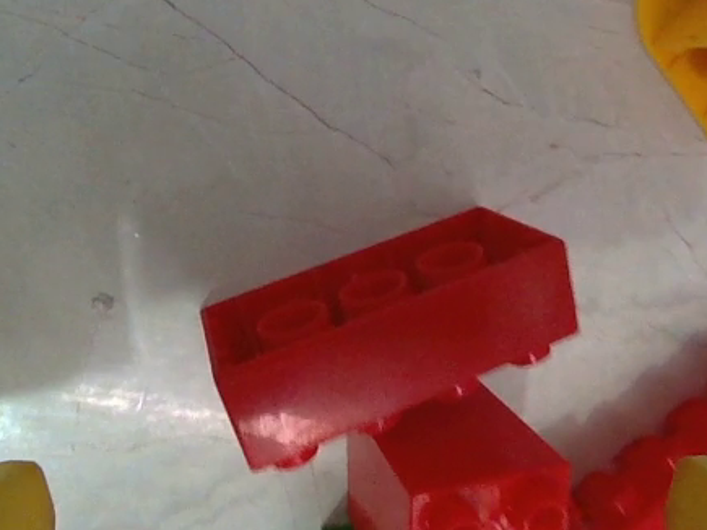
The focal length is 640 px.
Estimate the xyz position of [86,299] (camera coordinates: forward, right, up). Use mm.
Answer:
(120, -50, -7)

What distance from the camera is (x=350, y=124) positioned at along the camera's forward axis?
0.126 m

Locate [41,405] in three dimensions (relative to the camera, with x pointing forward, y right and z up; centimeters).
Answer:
(12.3, -6.0, -2.7)

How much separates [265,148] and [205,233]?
20mm

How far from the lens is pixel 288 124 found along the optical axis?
0.122 meters

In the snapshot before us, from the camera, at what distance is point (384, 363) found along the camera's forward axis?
106 millimetres

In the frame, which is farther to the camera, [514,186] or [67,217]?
[514,186]

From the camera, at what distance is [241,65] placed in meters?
0.117

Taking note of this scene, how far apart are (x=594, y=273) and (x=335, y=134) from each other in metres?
0.073

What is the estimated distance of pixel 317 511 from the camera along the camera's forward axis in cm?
14.8

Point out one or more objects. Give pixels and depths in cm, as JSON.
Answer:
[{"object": "red brick", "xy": [386, 332], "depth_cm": 10.5}]

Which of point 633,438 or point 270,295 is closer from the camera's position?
point 270,295

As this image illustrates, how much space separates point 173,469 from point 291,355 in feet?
0.170

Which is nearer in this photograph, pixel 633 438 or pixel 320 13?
pixel 320 13

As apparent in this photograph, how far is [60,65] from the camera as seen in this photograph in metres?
0.108

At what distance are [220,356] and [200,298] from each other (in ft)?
0.072

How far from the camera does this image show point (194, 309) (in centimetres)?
12.6

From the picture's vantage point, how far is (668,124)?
5.81 inches
